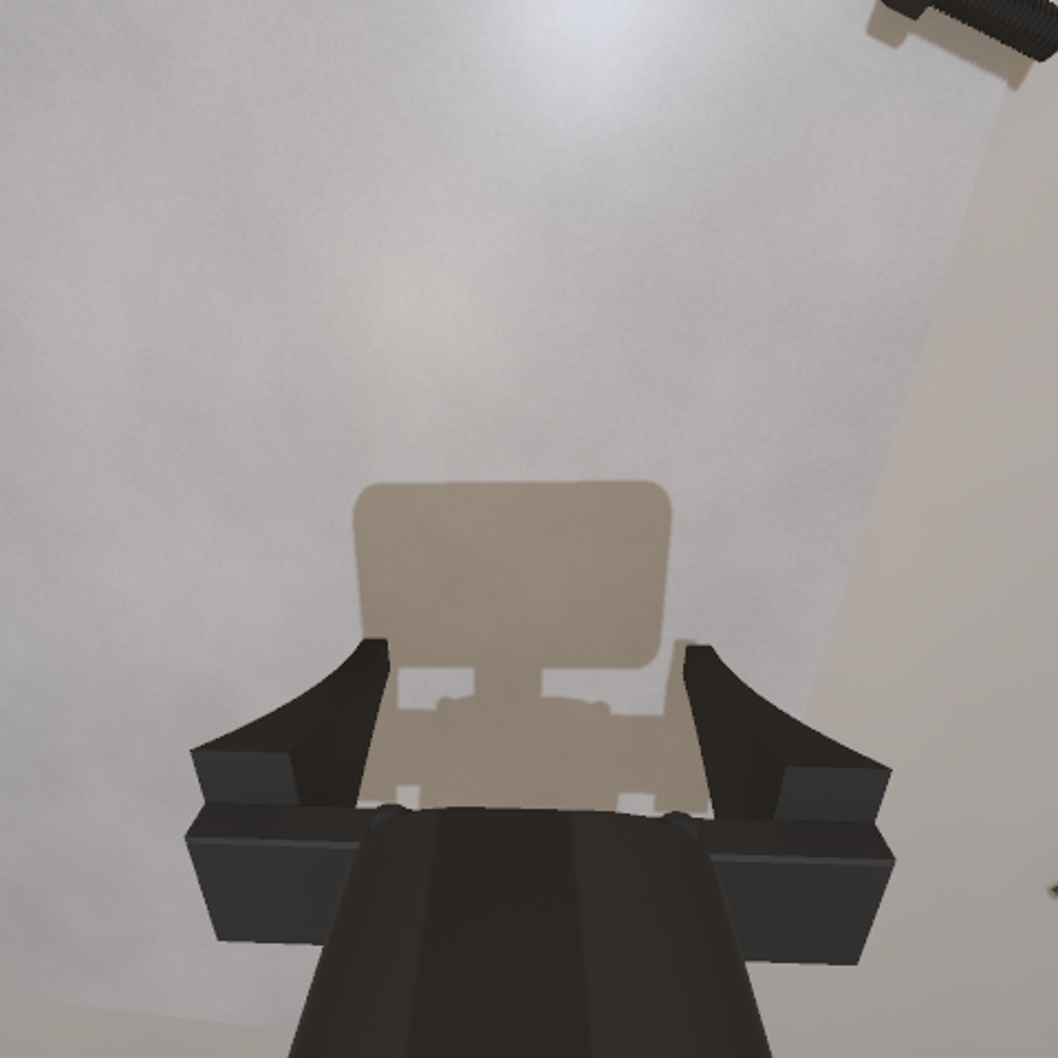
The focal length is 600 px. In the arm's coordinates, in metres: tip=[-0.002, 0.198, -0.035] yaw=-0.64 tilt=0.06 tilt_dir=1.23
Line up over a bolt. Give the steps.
Bolt: pixel (1003, 20)
Going straight down, the gripper lands at: (536, 633)
Error right in the image ≈ 0.066 m
Error up in the image ≈ 0.107 m
Image right, in the arm's axes = (cos(yaw), sin(yaw)) = (cos(-0.64), sin(-0.64)) = (0.802, -0.597)
Image up, in the arm's axes = (-sin(yaw), cos(yaw)) = (0.597, 0.802)
Move = error right × image right + error up × image up = 0.066 × (0.802, -0.597) + 0.107 × (0.597, 0.802) = (0.117, 0.046) m
Target = tip + move = (-0.002, 0.198) + (0.117, 0.046) = (0.115, 0.244) m
Distance to move = √(0.117² + 0.046²) = 0.126 m
Already lined up (within 0.02 m)? 0.126 ≥ 0.02, so no
